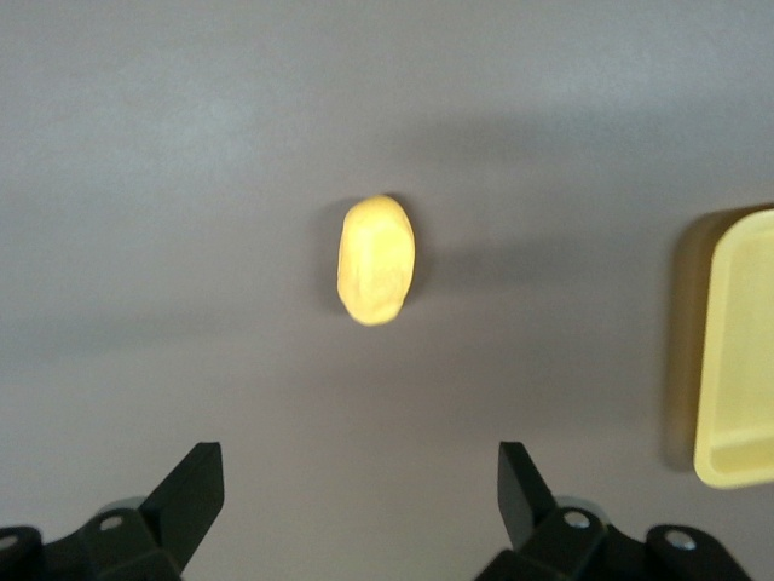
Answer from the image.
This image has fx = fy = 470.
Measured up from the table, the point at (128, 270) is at 0 cm.
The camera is 34 cm above the table.
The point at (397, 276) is 4 cm above the table.
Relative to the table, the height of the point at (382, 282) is 5 cm.
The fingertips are 21 cm off the table.
